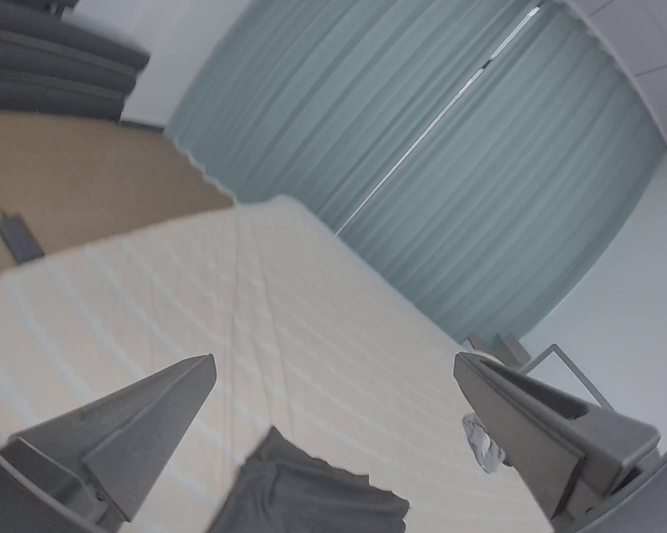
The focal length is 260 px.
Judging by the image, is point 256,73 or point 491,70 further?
point 256,73

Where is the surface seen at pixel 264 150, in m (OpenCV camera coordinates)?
(-0.492, -0.810, 1.689)

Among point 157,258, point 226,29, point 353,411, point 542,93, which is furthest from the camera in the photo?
point 226,29

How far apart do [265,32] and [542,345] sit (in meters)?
3.063

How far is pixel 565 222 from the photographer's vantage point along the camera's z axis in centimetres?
149.2

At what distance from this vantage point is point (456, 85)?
134.1cm

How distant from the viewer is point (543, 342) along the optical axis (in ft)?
5.343

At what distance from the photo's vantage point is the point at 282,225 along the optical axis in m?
1.069

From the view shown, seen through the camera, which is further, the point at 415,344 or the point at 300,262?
the point at 415,344

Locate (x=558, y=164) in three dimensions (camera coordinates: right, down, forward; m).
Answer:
(1.578, -0.661, 1.378)

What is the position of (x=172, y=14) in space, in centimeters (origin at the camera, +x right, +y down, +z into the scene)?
(-102.5, -153.6, 99.8)

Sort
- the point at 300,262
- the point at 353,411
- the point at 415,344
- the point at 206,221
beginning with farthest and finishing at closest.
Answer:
1. the point at 415,344
2. the point at 300,262
3. the point at 206,221
4. the point at 353,411

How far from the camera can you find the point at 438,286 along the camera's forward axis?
1.813m

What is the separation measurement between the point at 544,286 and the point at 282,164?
2169mm

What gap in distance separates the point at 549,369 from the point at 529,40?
7.425 ft

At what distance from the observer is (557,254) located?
1.581 m

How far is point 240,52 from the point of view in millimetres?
1445

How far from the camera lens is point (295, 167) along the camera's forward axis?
169.7 cm

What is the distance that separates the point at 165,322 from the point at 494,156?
189.3 cm

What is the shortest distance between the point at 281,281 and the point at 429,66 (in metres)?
1.639

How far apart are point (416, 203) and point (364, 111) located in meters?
0.694

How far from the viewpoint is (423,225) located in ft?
5.557

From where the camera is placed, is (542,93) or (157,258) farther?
(542,93)
